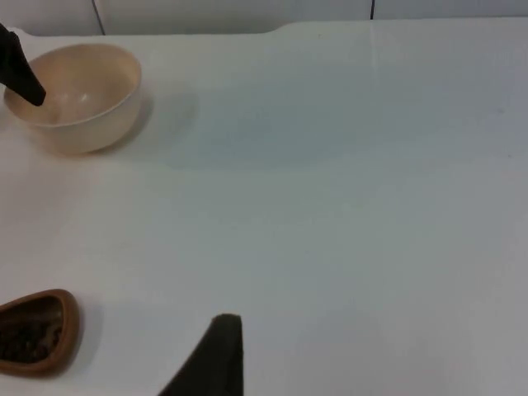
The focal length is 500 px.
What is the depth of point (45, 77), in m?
0.590
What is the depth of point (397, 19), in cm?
72.4
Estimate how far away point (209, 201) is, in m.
0.522
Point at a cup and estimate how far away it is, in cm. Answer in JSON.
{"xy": [29, 331], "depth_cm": 43.3}
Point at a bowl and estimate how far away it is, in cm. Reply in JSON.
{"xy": [75, 94], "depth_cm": 61.6}
